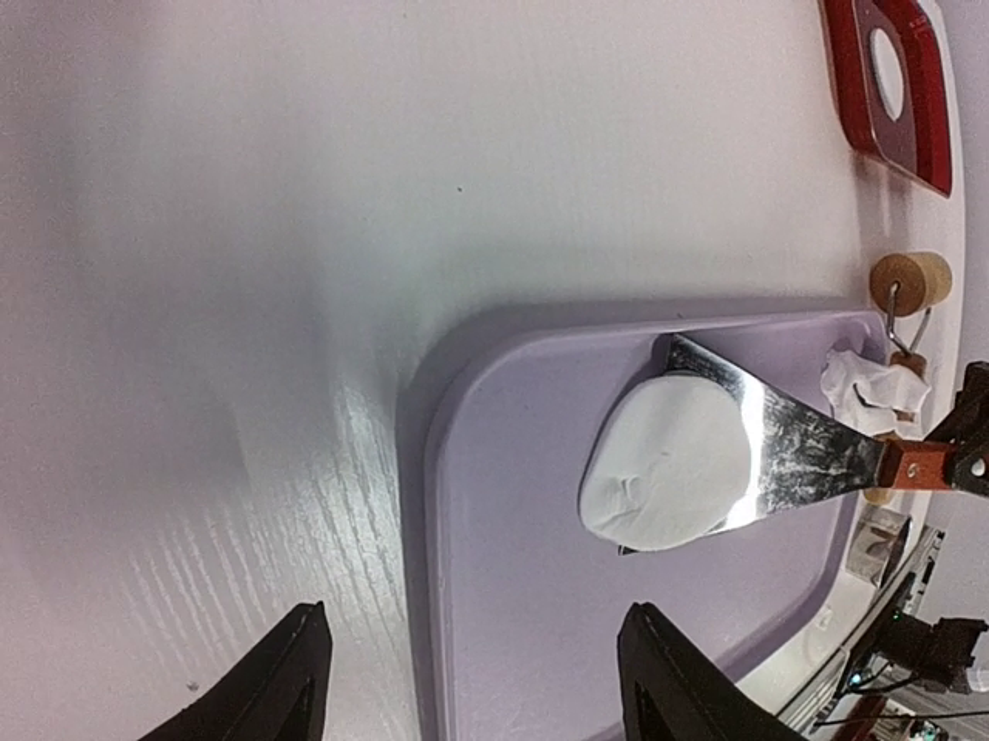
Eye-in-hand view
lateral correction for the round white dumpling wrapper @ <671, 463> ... right
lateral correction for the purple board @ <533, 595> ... right
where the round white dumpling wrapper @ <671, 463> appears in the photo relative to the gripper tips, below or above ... above
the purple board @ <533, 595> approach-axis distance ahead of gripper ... 5.5 cm
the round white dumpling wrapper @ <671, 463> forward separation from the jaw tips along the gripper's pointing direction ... 7.9 cm
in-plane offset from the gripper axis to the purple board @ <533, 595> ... right by 1.7 cm and down by 5.8 cm
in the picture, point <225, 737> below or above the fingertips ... below
